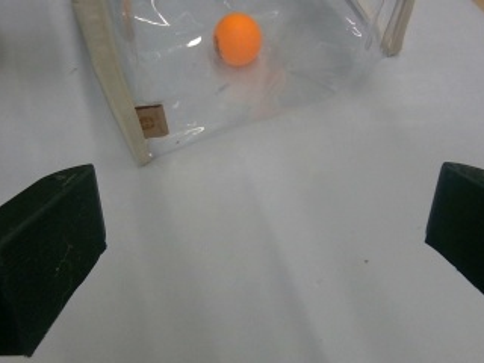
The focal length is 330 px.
How wide is the orange ball where the fingers would close on it? -> 4.0 cm
Camera-to-orange ball range? -> 26.2 cm
